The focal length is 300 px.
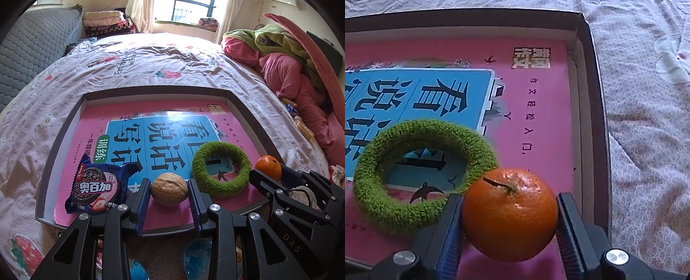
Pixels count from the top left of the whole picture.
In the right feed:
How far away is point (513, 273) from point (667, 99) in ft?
0.562

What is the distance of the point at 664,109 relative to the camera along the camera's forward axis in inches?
7.81

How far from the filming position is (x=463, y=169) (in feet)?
0.536

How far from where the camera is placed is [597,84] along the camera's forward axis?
0.168 metres

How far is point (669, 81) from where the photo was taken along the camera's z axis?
0.219 metres

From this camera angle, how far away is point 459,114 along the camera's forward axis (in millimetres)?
194

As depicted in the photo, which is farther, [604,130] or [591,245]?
[604,130]

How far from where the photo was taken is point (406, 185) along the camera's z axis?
0.157 metres

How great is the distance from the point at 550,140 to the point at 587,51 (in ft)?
0.254

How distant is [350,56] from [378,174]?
0.177m

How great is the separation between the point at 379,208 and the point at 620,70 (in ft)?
0.671

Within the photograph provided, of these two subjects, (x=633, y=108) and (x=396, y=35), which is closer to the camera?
(x=633, y=108)

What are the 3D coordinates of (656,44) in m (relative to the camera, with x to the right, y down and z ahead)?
(0.139, -0.093, 0.257)

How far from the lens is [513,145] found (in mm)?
175

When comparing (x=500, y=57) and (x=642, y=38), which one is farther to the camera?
(x=642, y=38)

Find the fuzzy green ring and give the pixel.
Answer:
(424, 174)

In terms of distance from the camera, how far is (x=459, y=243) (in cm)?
10.1

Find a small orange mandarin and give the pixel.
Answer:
(510, 212)

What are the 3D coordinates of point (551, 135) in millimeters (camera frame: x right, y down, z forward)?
(21, -3, 179)
